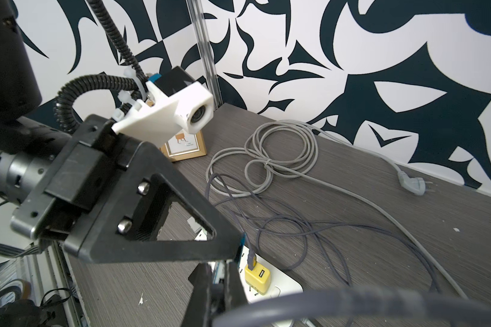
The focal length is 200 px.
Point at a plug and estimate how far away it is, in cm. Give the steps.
Location: (257, 276)
Edges: (247, 266), (268, 287)
Size in pixels = √((268 − 247)² + (287 − 266)²) = 30 px
Actual size ≈ 4.6 cm
Distance = focal length × actual size ÷ size in pixels = 200 × 4.6 ÷ 30 = 30.7 cm
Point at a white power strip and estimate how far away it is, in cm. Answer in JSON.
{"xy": [283, 286], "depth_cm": 34.6}
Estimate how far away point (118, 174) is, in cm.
11.4
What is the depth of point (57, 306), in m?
0.434
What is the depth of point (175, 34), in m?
0.660
